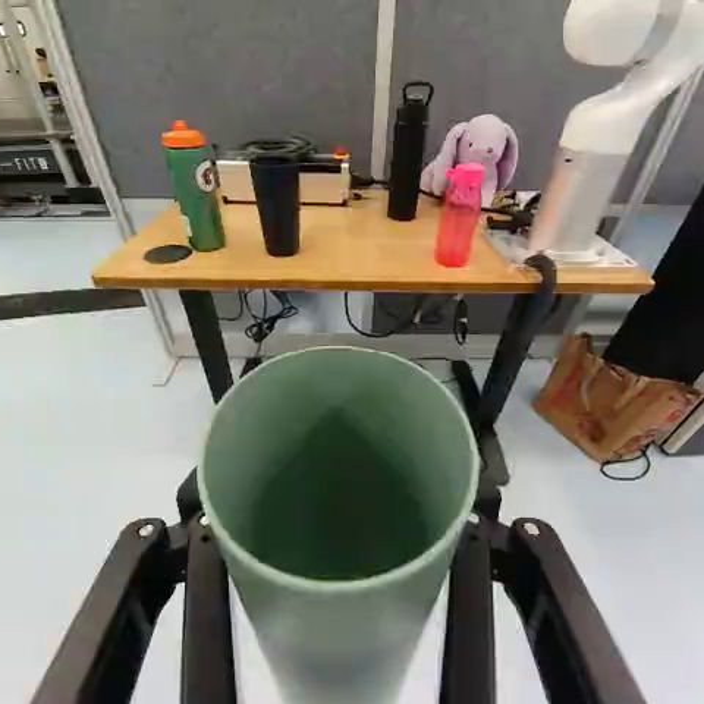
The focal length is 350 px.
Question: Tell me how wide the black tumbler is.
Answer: I'd estimate 80 millimetres.

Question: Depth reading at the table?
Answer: About 686 millimetres from the camera.

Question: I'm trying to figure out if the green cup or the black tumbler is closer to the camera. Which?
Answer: I'd say the green cup.

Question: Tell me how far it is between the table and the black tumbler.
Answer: Estimated: 164 millimetres.

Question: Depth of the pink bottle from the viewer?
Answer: It's roughly 632 millimetres from the lens.

